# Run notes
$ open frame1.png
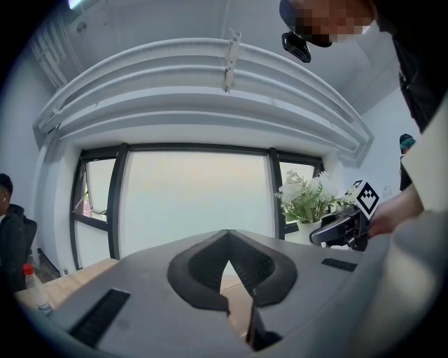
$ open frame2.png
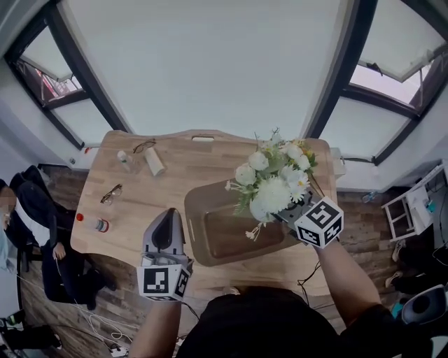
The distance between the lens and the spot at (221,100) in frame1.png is 773 millimetres.
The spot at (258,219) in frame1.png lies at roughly 982 millimetres from the camera.
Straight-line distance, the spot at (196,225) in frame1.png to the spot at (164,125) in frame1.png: 872 millimetres.
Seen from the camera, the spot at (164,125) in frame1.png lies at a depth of 710 millimetres.
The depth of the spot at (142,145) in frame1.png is 908 millimetres.
